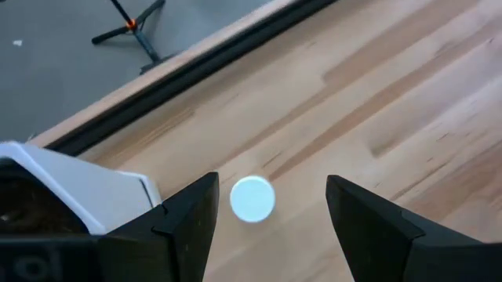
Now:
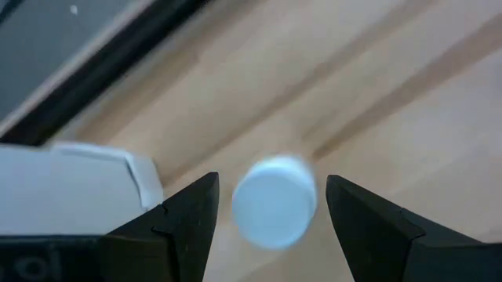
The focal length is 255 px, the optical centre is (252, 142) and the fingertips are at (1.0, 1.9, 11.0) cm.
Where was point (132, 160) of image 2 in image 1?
[145, 178]
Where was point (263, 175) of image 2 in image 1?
[244, 186]
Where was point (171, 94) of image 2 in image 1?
[172, 135]
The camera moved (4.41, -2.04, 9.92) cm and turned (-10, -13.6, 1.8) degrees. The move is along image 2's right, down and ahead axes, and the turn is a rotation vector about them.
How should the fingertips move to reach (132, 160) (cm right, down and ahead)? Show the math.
In image 1: (145, 178)
Lens distortion: small
With the camera's turn undone = (145, 178) rotated by (10, 13.6, -1.8) degrees = (212, 134)
Disparity in x = 212 - 132 = 80 px
Pixels from centre = 212 - 252 = -40 px
Depth = (focal length × move right - pixels from centre × move ahead) / disparity = (255 × 4.41 - (-40) × 9.92) / 80 = (1124.55 - (-396.8)) / 80 = 1521.35 / 80 = 19.0 cm
Right of the camera ≈ -9.1 cm
Down from the camera ≈ 1.4 cm
Offset = (right, down, depth) - fingertips = (-9.1, 1.4, 19.0) - (1.0, 1.9, 11.0) = (-10.1, -0.5, 8.0) cm
Between the fingers? no
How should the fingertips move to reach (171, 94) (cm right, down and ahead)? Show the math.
In image 1: (172, 135)
Lens distortion: small
With the camera's turn undone = (172, 135) rotated by (10, 13.6, -1.8) degrees = (233, 92)
Disparity in x = 233 - 171 = 62 px
Pixels from centre = 233 - 252 = -19 px
Depth = (focal length × move right - pixels from centre × move ahead) / disparity = (255 × 4.41 - (-19) × 9.92) / 62 = (1124.55 - (-188.48)) / 62 = 1313.03 / 62 = 21.2 cm
Right of the camera = (x - centre x) × depth / focal length = (171 - 252) × 21.2 / 255 = -6.7 cm
Down from the camera = (y - centre y) × depth / focal length = (94 - 142) × 21.2 / 255 = -4.0 cm
Offset = (right, down, depth) - fingertips = (-6.7, -4.0, 21.2) - (1.0, 1.9, 11.0) = (-7.7, -5.9, 10.2) cm
Between the fingers? no
